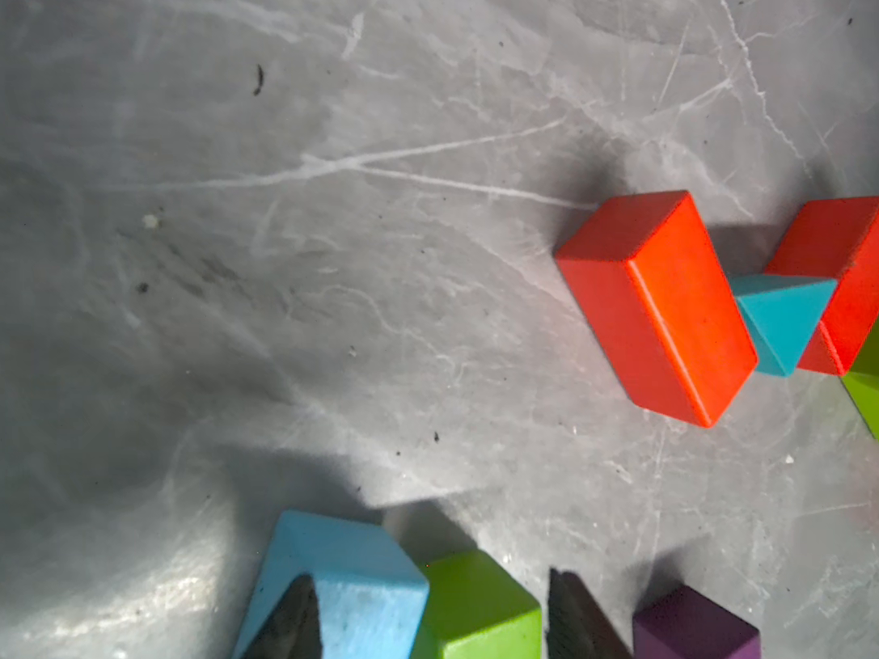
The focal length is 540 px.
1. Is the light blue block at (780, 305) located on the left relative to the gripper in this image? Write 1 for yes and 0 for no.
0
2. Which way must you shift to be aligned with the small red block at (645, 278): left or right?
right
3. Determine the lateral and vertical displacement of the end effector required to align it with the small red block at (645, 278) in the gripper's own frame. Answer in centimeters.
5.0cm to the right, 2.7cm up
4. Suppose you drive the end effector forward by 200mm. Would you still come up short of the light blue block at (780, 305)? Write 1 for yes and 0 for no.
0
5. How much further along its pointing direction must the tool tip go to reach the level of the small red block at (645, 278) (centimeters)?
6.5cm
